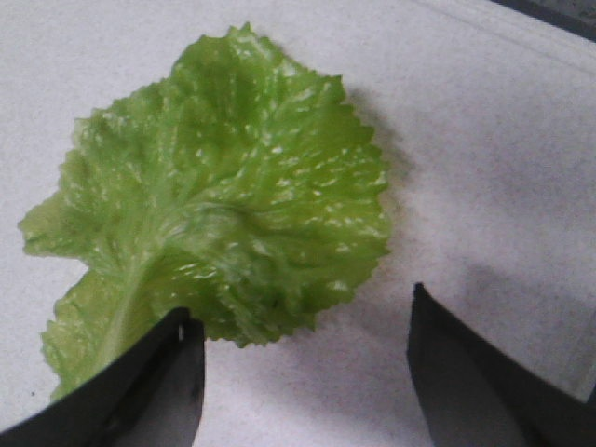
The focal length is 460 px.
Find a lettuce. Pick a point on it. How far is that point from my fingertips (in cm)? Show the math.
Where the fingertips would meet: pixel (307, 338), depth ≈ 11.7 cm
Lettuce: pixel (218, 193), depth ≈ 14.6 cm
Ahead = object depth - fingertip depth = 14.6 - 11.7 = 2.9 cm
Right of the fingertips ≈ -2.7 cm
Down from the fingertips ≈ -3.8 cm
Straight-line distance = √(ahead² + right² + down²) = √(2.9² + (-2.7)² + (-3.8)²) = 5.5 cm
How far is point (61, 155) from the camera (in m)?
0.18
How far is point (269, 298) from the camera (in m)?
0.14
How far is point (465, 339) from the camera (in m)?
0.09
